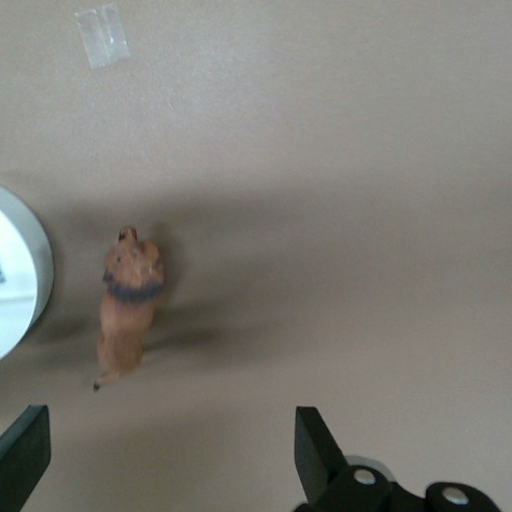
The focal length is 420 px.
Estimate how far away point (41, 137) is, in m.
0.249
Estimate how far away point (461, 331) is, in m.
0.306
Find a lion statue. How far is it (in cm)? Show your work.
Pixel: (131, 302)
Edges: (100, 306), (153, 310)
Span in pixels = sqrt((153 - 100)**2 + (310 - 306)**2) = 53 px
True span ~ 2.9 cm
Distance from the camera = focal length * true span / span in pixels = 420 * 2.9 / 53 = 23.0 cm
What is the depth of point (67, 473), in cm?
31.1
